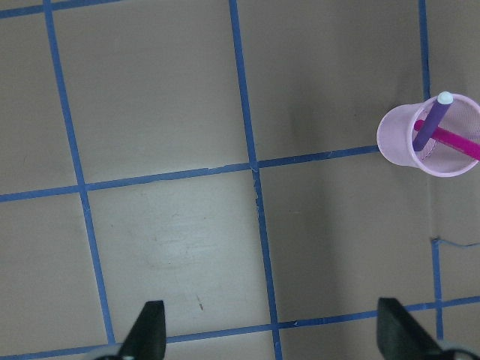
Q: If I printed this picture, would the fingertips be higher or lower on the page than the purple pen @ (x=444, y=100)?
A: lower
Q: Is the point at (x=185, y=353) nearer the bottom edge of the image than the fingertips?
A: yes
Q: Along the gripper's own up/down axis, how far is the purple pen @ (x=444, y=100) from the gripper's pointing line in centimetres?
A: 11.7 up
